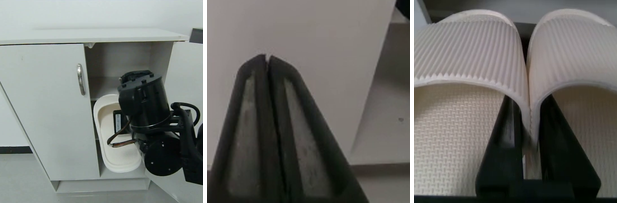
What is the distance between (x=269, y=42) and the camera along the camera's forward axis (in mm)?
452

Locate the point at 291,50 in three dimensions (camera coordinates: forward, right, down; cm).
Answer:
(46.6, -2.1, -5.7)

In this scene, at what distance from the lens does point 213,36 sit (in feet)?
1.402

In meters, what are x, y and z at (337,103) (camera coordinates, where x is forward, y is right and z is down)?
(0.544, 0.032, 0.002)

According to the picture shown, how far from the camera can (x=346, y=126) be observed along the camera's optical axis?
1.896ft

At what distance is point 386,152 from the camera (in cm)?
66.7

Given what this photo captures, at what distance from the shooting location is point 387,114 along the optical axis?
725 millimetres

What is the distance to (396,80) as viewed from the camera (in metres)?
0.787

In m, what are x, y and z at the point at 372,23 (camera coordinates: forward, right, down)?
(0.472, 0.066, -0.085)

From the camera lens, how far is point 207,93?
1.566ft

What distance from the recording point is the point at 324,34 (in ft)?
1.527

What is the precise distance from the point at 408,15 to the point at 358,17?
120 mm

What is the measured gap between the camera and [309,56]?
18.88 inches
